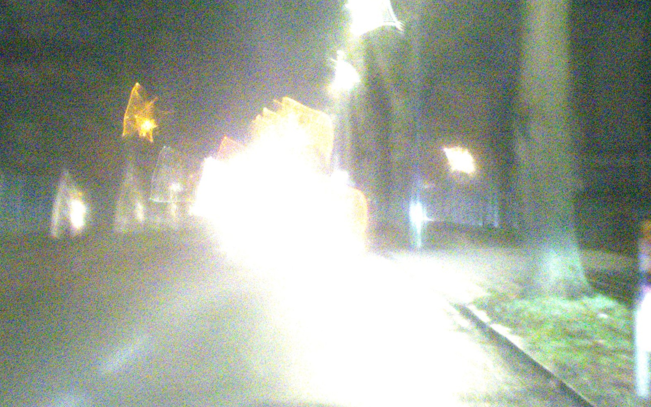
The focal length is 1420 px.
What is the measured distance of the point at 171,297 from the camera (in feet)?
62.6

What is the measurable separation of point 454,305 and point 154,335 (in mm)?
5205

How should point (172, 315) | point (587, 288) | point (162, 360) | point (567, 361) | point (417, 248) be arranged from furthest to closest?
point (417, 248), point (172, 315), point (587, 288), point (162, 360), point (567, 361)

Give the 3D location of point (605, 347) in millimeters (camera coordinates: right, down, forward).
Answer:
(2361, 1210, 11993)

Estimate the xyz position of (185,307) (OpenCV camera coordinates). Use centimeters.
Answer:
(-176, 129, 1783)

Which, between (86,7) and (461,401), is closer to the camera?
(461,401)

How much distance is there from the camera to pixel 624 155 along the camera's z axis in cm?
6921

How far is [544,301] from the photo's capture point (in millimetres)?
14882

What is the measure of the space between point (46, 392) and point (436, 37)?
3079 centimetres

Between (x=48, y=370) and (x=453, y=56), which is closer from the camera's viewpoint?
(x=48, y=370)

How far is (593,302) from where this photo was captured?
14.7 meters

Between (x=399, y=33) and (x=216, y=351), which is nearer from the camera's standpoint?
(x=216, y=351)

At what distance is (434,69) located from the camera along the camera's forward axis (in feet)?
131

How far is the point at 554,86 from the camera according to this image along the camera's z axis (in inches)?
589

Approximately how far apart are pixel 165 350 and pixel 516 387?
12.1 ft

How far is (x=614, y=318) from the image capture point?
1434cm

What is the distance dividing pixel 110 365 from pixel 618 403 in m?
4.67

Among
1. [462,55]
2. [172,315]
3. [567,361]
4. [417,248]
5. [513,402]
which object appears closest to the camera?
[513,402]

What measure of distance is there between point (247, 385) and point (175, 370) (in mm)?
1254

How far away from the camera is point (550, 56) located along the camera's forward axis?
1505 cm

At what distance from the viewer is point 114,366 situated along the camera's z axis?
39.0 ft

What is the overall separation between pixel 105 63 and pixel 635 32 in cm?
3839

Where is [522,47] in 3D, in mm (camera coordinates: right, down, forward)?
(2090, -1652, 15121)
